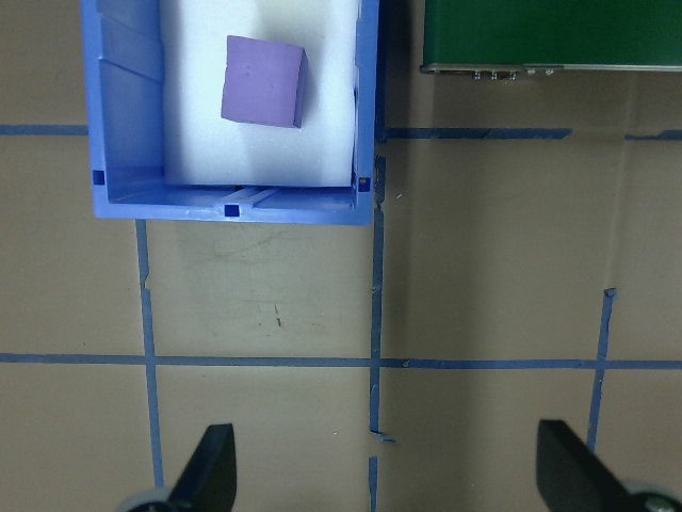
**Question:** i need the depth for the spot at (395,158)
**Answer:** 487 millimetres

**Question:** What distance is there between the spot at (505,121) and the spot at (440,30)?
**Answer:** 124 millimetres

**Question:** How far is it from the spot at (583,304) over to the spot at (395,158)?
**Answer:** 249 millimetres

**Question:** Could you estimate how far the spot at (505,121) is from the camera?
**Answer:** 478 millimetres

